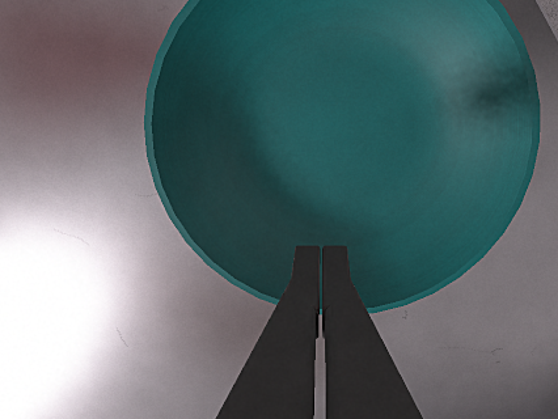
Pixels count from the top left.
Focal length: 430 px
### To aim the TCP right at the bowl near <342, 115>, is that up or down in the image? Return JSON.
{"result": "up"}

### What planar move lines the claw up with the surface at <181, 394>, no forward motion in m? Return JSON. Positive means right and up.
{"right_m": -0.081, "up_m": -0.121}

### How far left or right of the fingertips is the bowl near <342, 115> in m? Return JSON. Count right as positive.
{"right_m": 0.009}

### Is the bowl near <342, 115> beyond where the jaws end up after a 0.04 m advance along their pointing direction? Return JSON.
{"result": true}

